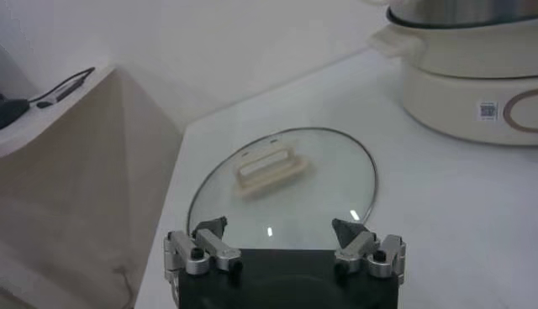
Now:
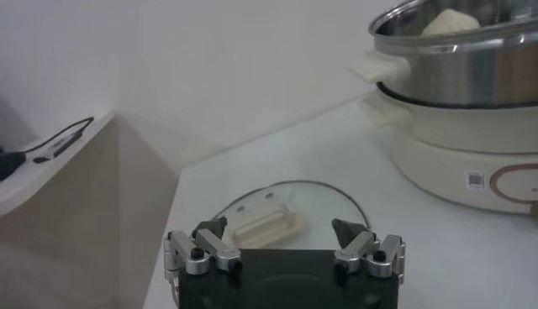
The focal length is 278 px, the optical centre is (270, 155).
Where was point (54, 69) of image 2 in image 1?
[50, 17]
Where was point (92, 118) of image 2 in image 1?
[93, 68]
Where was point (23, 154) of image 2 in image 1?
[27, 103]
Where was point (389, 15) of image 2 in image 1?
out of view
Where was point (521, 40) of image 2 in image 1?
out of view
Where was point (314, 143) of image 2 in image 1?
[320, 93]
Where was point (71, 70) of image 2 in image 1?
[69, 19]
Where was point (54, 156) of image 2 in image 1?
[57, 100]
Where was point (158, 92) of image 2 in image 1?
[159, 43]
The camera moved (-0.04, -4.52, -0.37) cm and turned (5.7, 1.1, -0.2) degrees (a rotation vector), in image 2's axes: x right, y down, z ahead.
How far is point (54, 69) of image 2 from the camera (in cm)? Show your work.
Same point in image 1: (50, 17)
Lens distortion: small
With the camera's turn undone = (50, 17) rotated by (-5.7, -1.1, 0.2) degrees = (51, 47)
Shift in y = 47 − 69 = -22 px
Pixels from centre = 47 − 155 = -108 px
Depth = (focal length × move down − pixels from centre × move ahead) / shift = (278 × (-4.52) − (-108) × (-0.37)) / (-22) = (-1256.56 − 39.96) / (-22) = -1296.52 / (-22) = 58.9 cm
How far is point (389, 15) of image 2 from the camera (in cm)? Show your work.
Same point in image 1: out of view, so can't triangulate
Depth by eye ≈ 38.3 cm
